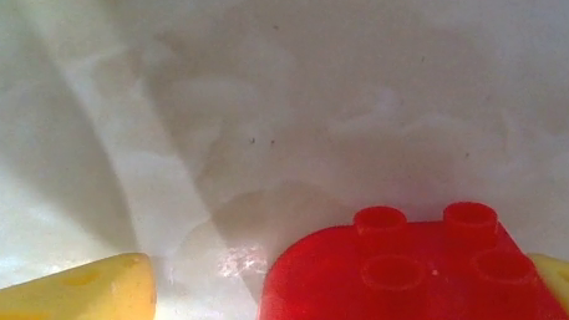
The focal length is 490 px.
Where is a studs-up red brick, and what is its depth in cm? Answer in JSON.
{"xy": [384, 300], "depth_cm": 7.1}
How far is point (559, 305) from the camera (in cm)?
7.1
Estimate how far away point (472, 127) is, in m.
0.091
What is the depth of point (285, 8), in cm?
8.6
